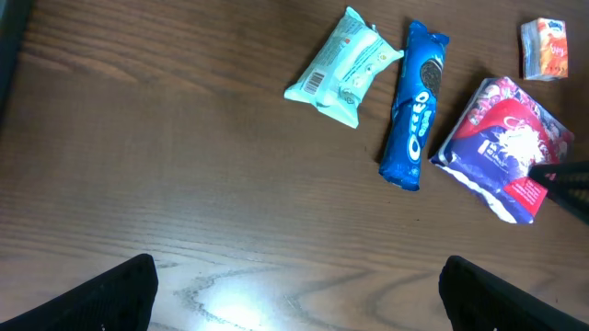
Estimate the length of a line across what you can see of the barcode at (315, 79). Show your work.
True span ≈ 2.4 cm
Endpoints: (309, 92), (320, 71)
Apparent span = √((320 - 309)² + (92 - 71)²) = 24 px
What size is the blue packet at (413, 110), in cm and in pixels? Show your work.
True span ≈ 18.0 cm
Endpoints: (398, 185), (430, 33)
Apparent span = √((430 - 398)² + (185 - 33)²) = 155 px
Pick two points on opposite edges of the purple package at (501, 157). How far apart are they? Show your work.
True span ≈ 12.5 cm
Endpoints: (474, 192), (542, 109)
Apparent span = √((542 - 474)² + (192 - 109)²) = 107 px
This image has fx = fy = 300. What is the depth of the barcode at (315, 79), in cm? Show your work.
Distance = focal length × true span / apparent span = 300 × 2.4 / 24 = 30.0 cm
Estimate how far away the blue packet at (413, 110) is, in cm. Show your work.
Distance = focal length × true span / apparent span = 300 × 18.0 / 155 = 34.8 cm
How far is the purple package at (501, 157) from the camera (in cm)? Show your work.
Distance = focal length × true span / apparent span = 300 × 12.5 / 107 = 35.0 cm
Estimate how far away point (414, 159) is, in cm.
33.0
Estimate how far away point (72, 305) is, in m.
0.065
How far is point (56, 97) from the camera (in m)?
0.287
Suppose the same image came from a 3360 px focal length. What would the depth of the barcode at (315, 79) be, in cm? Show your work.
Distance = focal length × true span / apparent span = 3360 × 2.4 / 24 = 336.0 cm
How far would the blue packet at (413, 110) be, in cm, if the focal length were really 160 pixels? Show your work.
Distance = focal length × true span / apparent span = 160 × 18.0 / 155 = 18.6 cm
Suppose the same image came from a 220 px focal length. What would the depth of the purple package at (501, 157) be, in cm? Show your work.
Distance = focal length × true span / apparent span = 220 × 12.5 / 107 = 25.7 cm
